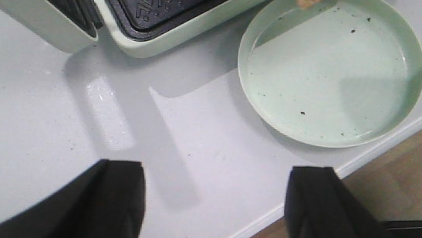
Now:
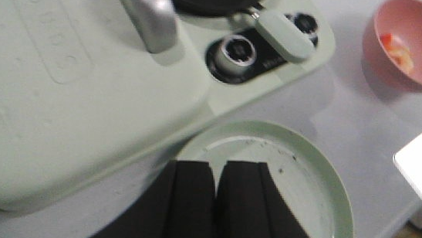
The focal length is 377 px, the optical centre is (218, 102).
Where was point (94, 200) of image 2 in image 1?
[195, 58]
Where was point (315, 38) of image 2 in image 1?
out of view
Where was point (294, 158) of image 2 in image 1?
[368, 19]
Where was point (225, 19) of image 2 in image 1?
out of view
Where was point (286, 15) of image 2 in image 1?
out of view
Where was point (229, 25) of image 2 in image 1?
out of view
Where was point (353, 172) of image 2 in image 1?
out of view
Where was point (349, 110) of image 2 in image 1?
out of view
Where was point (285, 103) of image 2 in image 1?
out of view
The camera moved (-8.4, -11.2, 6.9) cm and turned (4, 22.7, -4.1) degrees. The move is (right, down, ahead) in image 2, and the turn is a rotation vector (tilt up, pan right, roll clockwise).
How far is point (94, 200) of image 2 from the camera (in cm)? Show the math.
In image 1: (195, 58)
Lens distortion: small
Without the rotation = (195, 58) rotated by (-4, -22.7, 4.1) degrees = (36, 74)
Shift in y = 74 - 200 = -126 px
Pixels from centre = 74 - 102 = -28 px
Depth = (focal length × move down - pixels from centre × move ahead) / shift = (377 × (-11.2) - (-28) × 6.9) / (-126) = (-4222.4 - (-193.2)) / (-126) = -4029.2 / (-126) = 32.0 cm
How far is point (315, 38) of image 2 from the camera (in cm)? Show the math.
In image 1: out of view, so can't triangulate
Depth by eye ≈ 39.3 cm
